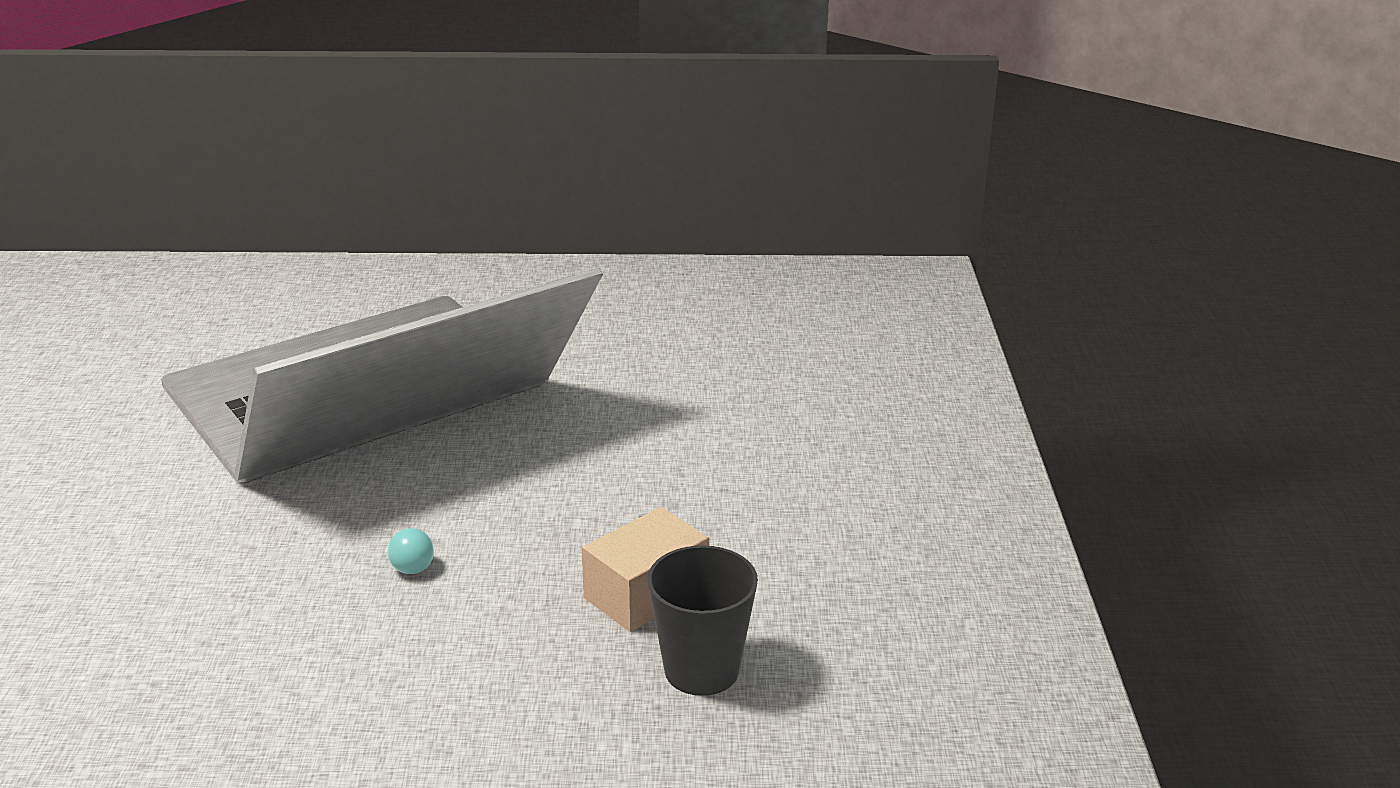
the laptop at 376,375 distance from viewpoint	1.36 m.
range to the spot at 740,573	1.18 m.
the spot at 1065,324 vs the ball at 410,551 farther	The spot at 1065,324.
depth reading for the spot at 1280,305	3.12 m.
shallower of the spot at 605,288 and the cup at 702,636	The cup at 702,636.
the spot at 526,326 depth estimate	1.43 m.
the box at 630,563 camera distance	1.23 m.
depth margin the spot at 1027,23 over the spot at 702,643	3.17 m.
